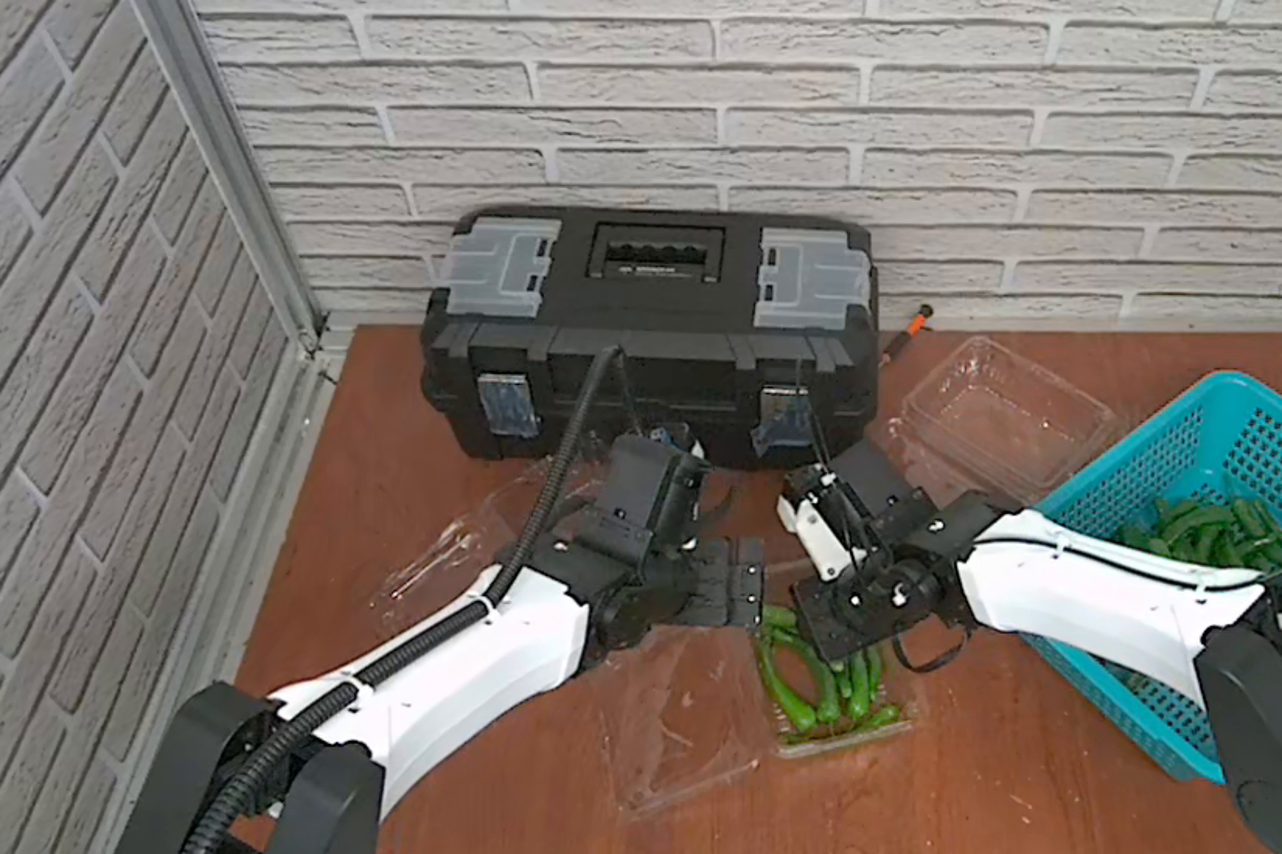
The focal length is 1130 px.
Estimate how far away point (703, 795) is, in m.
0.897
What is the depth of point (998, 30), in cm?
101.1
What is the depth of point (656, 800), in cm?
89.4
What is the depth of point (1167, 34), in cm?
101.5
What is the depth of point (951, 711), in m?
0.953
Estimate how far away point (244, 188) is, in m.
1.100
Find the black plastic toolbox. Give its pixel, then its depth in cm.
(550, 325), 98.8 cm
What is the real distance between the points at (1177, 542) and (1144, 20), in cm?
46.7
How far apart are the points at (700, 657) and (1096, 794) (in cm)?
34.2
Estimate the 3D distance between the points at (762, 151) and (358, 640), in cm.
59.1
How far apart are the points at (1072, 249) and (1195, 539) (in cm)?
34.7
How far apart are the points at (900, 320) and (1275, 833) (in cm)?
79.5
